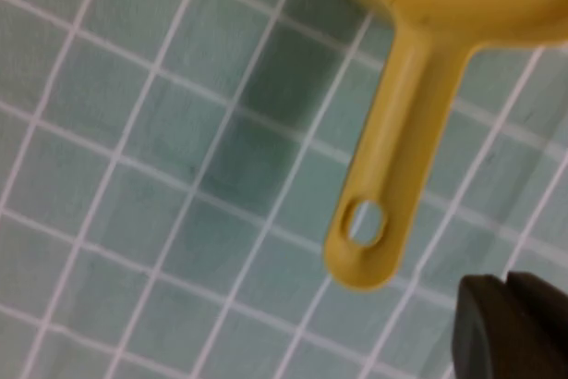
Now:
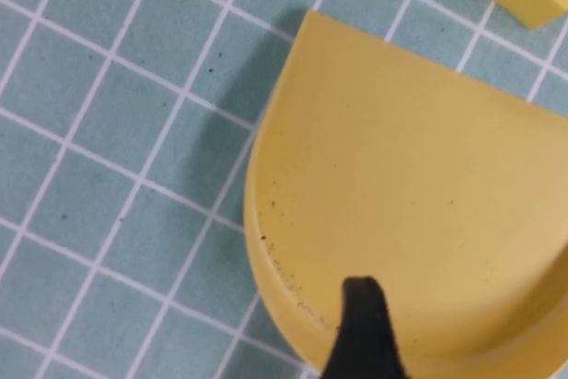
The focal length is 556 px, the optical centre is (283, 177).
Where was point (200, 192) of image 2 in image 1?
out of view
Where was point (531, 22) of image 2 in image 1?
out of view
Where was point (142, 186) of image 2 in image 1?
out of view
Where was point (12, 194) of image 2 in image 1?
out of view
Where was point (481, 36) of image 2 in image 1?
out of view
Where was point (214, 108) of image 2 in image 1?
out of view
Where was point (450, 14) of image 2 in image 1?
out of view
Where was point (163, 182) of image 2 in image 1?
out of view
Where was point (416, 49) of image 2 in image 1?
out of view
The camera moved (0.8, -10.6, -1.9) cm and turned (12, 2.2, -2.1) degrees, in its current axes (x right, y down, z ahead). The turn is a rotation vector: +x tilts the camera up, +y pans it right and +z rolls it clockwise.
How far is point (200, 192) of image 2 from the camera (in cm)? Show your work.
Match in image 1: out of view, so can't triangulate
Depth by eye ≈ 32.6 cm
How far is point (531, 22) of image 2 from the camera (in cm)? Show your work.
Match in image 1: out of view, so can't triangulate
Depth by eye ≈ 31.2 cm
